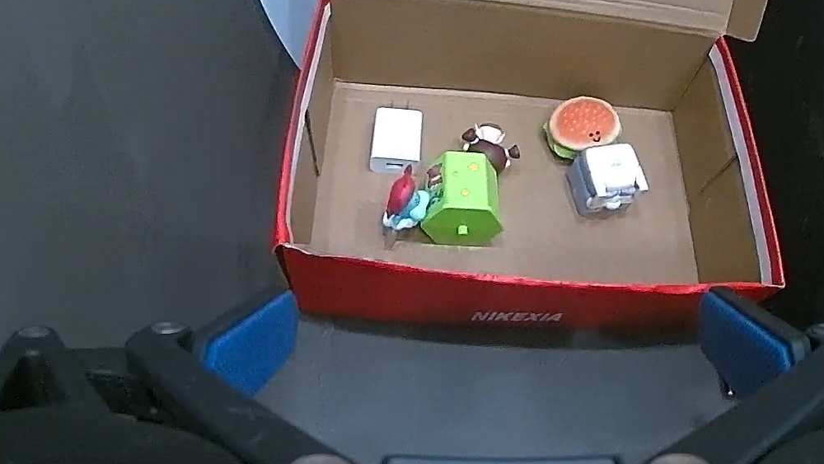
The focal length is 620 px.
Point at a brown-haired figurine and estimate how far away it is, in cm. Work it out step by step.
Location: (486, 140)
Opposite edges: (468, 129), (513, 159)
Apparent size = √((513 - 468)² + (159 - 129)²) = 54 px
Physical size ≈ 4.2 cm
Depth = focal length · physical size / apparent size = 620 · 4.2 / 54 = 48.2 cm
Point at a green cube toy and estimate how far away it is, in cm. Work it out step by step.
Location: (463, 180)
Opposite edges: (432, 198), (498, 198)
Apparent size = 498 - 432 = 66 px
Physical size ≈ 4.6 cm
Depth = focal length · physical size / apparent size = 620 · 4.6 / 66 = 43.2 cm
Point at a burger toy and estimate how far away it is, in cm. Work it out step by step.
Location: (578, 125)
Opposite edges: (546, 139), (615, 110)
Apparent size = √((615 - 546)² + (139 - 110)²) = 75 px
Physical size ≈ 6.3 cm
Depth = focal length · physical size / apparent size = 620 · 6.3 / 75 = 52.1 cm
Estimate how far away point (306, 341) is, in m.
0.390
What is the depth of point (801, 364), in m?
0.081
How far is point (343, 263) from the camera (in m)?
0.324
